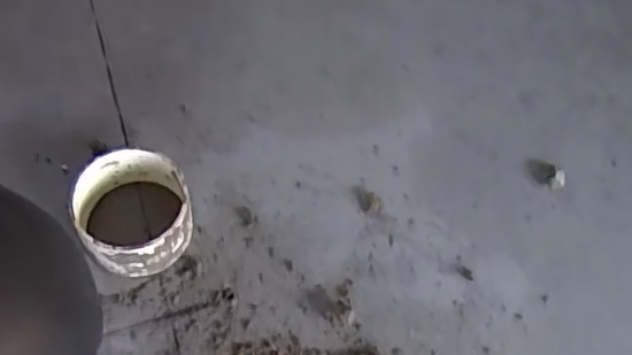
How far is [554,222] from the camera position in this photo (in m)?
0.745

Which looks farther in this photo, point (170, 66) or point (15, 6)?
point (15, 6)

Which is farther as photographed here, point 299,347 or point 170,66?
point 170,66

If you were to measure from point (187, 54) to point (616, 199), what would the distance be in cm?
52.1

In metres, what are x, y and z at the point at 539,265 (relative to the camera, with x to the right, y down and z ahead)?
(0.237, 0.094, 0.727)

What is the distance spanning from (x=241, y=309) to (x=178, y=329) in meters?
0.064

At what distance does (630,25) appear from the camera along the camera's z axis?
3.081 feet

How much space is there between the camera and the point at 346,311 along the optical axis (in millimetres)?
670

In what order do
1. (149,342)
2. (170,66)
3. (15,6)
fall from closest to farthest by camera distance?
(149,342) < (170,66) < (15,6)

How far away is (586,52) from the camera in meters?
0.871

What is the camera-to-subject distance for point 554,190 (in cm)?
76.2

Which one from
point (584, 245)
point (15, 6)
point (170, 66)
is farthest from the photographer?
point (15, 6)

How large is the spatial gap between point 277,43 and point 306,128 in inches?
4.89

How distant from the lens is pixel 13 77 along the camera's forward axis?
0.848 meters

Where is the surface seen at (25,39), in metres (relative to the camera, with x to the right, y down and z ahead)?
(-0.379, -0.180, 0.885)

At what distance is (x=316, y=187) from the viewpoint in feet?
2.466

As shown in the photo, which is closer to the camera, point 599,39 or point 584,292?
point 584,292

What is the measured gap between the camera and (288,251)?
0.709 m

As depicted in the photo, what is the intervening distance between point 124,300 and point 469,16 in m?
0.556

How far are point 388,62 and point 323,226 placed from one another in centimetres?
24.2

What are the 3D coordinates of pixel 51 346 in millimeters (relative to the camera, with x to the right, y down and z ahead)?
(-109, 70, 281)

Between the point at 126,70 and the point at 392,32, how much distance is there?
33.3cm

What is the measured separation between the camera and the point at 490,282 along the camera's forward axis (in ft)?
2.373
